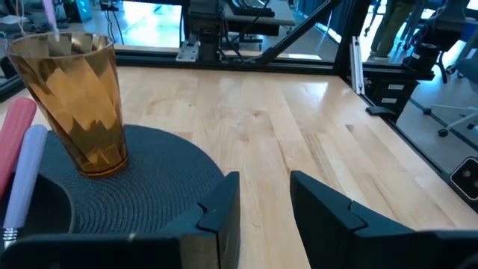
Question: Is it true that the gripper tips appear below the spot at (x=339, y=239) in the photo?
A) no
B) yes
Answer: A

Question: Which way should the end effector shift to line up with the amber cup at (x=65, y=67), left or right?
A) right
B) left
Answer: B

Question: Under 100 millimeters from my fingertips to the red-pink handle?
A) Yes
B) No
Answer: B

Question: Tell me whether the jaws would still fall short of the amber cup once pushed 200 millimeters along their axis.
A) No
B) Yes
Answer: A

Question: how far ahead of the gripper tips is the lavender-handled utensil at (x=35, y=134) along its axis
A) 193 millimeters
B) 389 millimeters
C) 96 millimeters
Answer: C

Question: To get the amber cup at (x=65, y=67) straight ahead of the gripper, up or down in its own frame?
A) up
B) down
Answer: A

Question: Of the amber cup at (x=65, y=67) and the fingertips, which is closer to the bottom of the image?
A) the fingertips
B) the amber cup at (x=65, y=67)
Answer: A

